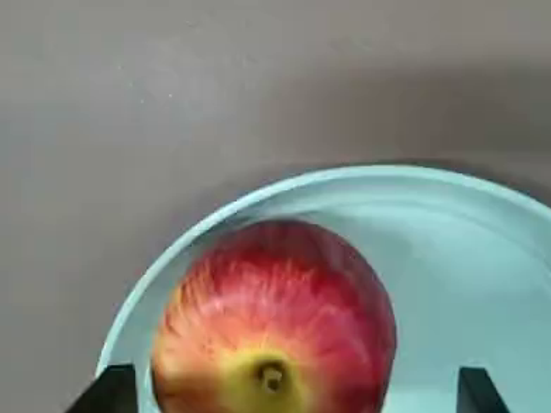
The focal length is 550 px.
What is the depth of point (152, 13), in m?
0.189
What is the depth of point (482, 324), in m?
0.186
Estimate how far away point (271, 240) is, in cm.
15.5
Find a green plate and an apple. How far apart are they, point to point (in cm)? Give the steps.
Green plate: pixel (500, 288), depth ≈ 18.3 cm
Apple: pixel (275, 346), depth ≈ 13.9 cm
Difference in the image plane ≈ 7.1 cm
Depth difference = 18.3 - 13.9 = 4.4 cm
Straight-line distance = sqrt(difference in the image plane^2 + depth difference^2) = sqrt(7.1^2 + 4.4^2) = 8.4 cm
